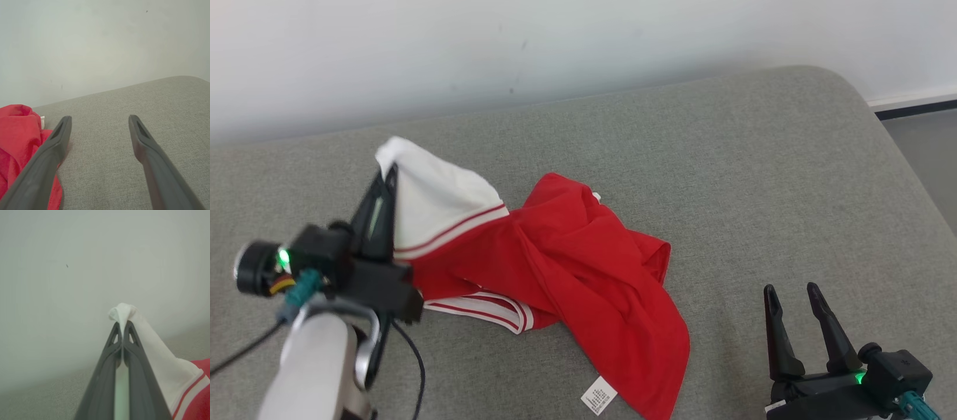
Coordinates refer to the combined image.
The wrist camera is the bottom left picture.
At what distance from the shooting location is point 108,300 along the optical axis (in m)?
0.48

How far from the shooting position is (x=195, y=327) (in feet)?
1.97

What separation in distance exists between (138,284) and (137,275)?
31 mm

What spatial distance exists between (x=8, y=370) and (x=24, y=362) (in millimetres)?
55

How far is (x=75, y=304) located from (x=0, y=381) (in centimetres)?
34.8

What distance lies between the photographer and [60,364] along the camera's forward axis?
0.50 meters

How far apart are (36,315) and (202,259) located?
0.63 m

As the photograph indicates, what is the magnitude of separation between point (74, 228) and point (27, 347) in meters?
0.38

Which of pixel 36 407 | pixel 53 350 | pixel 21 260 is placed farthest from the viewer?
pixel 53 350

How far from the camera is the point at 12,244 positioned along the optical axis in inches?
15.19

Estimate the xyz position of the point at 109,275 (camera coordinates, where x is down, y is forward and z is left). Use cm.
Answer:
(-12.6, 45.9, -1.6)

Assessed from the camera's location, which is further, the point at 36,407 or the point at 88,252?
the point at 88,252

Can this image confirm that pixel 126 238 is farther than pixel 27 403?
Yes

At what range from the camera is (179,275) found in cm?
51.6

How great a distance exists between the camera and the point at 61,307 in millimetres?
454

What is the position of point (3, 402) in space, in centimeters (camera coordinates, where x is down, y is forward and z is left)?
(18.8, 30.9, 21.9)

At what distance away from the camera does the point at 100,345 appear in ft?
1.70

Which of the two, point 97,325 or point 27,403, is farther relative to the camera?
point 97,325

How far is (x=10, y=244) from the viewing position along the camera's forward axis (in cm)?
38.5

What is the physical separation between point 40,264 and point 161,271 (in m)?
0.39

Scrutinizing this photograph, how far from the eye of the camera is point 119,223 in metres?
0.42

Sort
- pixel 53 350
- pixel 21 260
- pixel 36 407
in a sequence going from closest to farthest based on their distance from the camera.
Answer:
pixel 36 407, pixel 21 260, pixel 53 350

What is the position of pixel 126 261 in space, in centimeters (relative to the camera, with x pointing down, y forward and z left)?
(-17.3, 45.8, -7.1)
